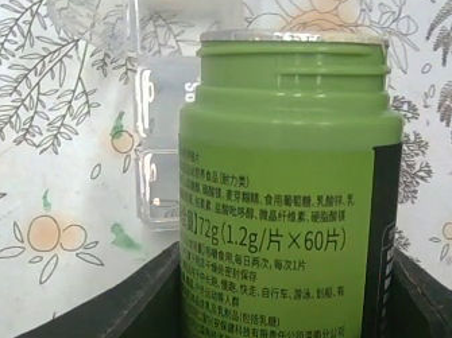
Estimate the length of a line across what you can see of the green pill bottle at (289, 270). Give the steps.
Actual size ≈ 4.4 cm
Edge pixels: (182, 270), (390, 270)
Size in the image = 390 - 182 = 208 px
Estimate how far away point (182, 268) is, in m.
0.118
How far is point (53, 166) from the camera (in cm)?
18.9
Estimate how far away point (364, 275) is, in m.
0.105
